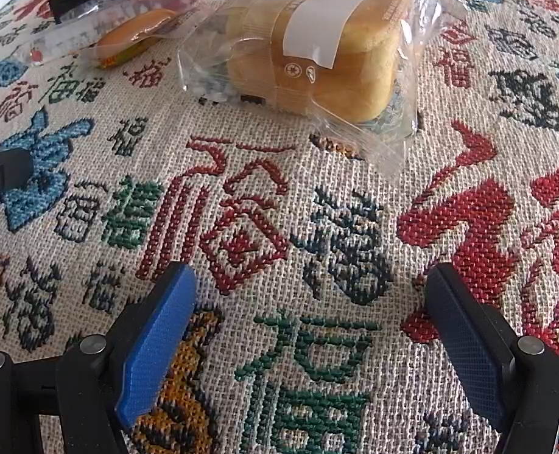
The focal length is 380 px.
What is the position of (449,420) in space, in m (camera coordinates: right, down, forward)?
(0.048, 0.060, 0.093)

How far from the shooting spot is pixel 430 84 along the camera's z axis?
0.166m

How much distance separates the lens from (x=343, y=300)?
116mm

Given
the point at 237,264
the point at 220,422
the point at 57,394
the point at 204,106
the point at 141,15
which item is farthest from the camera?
the point at 141,15

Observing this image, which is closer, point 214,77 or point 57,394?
point 57,394

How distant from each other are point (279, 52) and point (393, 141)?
60mm

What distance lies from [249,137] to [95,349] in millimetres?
110

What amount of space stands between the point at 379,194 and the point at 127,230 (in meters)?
0.094

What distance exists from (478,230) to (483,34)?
0.148m

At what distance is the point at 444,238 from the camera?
124mm

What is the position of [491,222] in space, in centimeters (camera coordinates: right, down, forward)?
(7.9, 0.0, 12.6)

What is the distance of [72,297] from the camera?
12.1 cm

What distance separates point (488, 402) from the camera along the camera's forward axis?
64 millimetres

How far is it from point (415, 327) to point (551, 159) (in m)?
0.104

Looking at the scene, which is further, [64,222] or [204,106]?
[204,106]

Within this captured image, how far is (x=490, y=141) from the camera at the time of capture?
0.145 meters

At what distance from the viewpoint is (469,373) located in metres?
0.076

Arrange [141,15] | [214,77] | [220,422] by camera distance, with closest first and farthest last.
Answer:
[220,422] → [214,77] → [141,15]

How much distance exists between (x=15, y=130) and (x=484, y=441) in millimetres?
257

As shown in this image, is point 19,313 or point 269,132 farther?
point 269,132

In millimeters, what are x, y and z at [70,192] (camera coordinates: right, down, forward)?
(-92, -12, 147)

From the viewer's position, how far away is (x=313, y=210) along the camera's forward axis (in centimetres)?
13.3

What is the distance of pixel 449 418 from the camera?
93 mm
